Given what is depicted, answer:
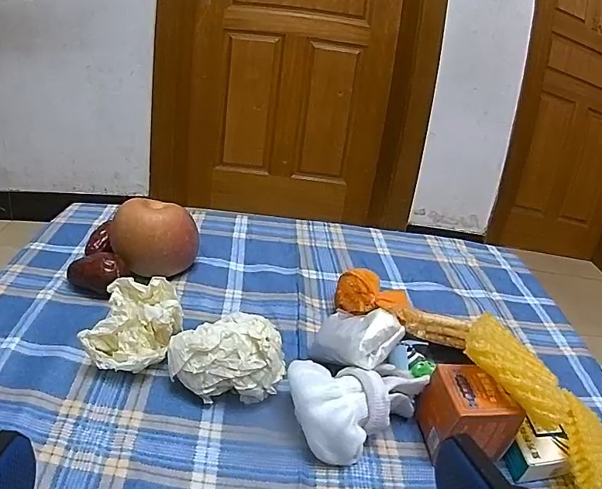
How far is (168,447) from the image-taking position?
23.3 cm

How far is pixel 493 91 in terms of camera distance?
1.60 metres

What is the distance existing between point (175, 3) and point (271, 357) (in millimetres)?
1542

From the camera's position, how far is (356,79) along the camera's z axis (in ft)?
5.79

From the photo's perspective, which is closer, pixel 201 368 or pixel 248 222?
pixel 201 368

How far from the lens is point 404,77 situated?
1.66 m

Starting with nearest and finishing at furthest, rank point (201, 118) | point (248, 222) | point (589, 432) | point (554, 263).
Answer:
point (589, 432) → point (248, 222) → point (201, 118) → point (554, 263)

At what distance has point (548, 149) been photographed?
193.1 cm

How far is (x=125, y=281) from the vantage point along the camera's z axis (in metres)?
0.30

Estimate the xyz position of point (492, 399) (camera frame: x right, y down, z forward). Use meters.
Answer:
(0.110, 0.083, 0.243)

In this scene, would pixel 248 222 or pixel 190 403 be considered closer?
pixel 190 403

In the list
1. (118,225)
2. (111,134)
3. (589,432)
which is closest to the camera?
(589,432)

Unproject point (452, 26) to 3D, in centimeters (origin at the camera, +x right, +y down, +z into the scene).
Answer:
(54.1, -76.4, 148.9)

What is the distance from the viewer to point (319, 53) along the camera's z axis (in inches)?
67.69

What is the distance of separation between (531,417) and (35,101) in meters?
1.75

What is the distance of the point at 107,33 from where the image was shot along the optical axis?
4.602 ft

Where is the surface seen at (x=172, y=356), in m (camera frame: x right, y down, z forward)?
(-0.074, 0.065, 0.264)

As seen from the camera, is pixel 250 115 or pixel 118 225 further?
pixel 250 115

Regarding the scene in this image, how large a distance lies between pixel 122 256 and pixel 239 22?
5.048 feet

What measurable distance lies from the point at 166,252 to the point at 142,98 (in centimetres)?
133.0

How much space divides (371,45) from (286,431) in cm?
172.0

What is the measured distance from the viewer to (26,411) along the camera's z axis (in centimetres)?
23.2

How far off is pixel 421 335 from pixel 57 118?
5.238 feet
